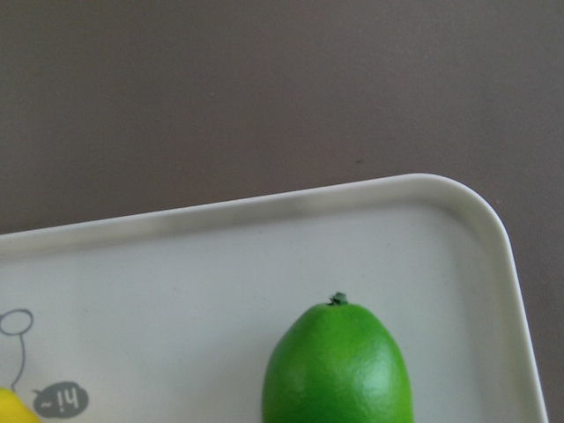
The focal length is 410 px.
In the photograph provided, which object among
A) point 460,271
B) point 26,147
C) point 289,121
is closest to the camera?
point 460,271

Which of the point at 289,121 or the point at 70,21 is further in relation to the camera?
the point at 70,21

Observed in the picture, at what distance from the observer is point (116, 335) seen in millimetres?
191

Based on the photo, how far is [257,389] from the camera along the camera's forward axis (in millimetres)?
177

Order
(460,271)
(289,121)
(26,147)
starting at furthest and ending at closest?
(26,147), (289,121), (460,271)

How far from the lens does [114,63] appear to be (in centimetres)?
21.9

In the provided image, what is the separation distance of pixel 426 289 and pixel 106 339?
0.148 meters

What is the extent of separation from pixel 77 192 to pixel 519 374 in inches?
8.57

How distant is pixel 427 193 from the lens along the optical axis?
0.173 m

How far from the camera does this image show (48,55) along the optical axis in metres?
0.226

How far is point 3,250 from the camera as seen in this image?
0.673 ft

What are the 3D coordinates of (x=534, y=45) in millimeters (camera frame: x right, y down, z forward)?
(115, -75, 185)

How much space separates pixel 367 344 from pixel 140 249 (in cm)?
11.8

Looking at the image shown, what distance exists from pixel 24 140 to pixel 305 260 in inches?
6.51

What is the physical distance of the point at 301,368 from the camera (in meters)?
0.131

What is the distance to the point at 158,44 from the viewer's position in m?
0.216

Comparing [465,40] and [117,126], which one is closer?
[465,40]

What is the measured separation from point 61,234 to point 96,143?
50 millimetres

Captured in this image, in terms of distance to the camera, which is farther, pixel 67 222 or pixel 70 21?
pixel 70 21

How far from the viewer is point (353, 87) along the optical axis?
195 millimetres

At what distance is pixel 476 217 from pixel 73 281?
0.187 metres

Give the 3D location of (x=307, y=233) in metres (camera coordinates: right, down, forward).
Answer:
(0.011, 0.011, 0.185)

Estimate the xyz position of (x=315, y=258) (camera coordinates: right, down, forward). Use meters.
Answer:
(0.015, 0.022, 0.182)
